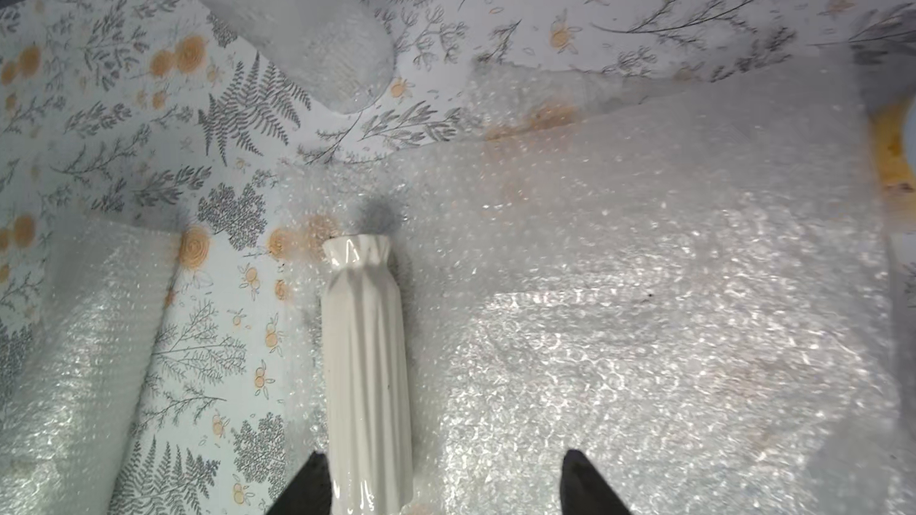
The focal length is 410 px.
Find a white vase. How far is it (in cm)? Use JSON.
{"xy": [363, 348], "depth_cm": 28.9}
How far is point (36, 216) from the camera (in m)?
0.489
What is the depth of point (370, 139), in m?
0.367
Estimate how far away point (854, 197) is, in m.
0.221
